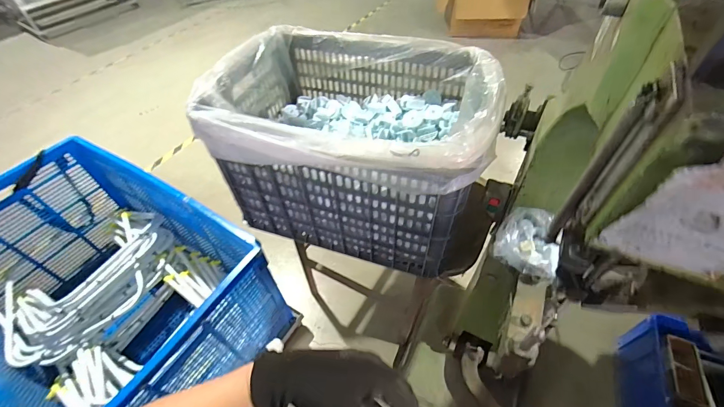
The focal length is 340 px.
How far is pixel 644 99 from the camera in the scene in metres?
0.201

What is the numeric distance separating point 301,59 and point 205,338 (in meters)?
0.838

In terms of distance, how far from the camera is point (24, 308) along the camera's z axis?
127.8 cm

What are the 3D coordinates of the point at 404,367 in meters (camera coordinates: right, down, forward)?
(0.161, 0.627, 1.279)

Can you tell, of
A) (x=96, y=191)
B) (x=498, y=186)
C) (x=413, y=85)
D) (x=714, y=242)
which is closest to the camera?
(x=714, y=242)

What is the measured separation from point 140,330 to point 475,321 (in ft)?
4.386

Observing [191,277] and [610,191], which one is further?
[191,277]

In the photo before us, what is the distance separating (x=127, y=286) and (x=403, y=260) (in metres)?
1.105

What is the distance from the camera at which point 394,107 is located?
918mm

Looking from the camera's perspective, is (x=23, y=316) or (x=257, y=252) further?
(x=23, y=316)

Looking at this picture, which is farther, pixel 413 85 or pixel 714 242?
pixel 413 85

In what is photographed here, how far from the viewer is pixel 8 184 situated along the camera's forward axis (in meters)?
1.251

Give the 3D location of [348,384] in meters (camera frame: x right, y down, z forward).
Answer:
(-0.012, 0.163, 0.300)

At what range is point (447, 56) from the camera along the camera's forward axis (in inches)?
32.81

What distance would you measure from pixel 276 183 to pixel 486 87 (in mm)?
507

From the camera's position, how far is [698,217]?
19.9cm

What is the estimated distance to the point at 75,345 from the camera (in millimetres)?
1190

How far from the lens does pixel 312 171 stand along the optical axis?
27.77 inches

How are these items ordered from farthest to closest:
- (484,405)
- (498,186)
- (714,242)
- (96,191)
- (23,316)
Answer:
(96,191), (23,316), (484,405), (498,186), (714,242)

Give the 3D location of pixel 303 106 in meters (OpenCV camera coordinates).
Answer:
(-0.179, -0.300, 1.036)

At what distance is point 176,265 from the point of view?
1491 mm

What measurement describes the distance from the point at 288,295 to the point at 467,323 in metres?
0.940

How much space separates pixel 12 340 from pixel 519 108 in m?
1.823
